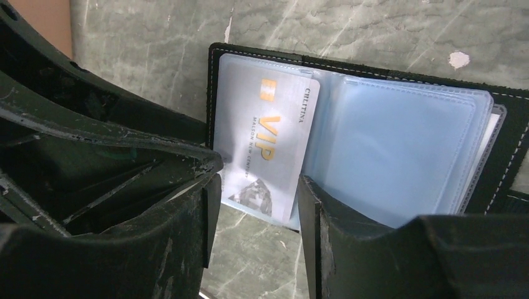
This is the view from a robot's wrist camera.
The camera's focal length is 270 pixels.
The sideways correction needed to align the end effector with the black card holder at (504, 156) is 10cm to the right.
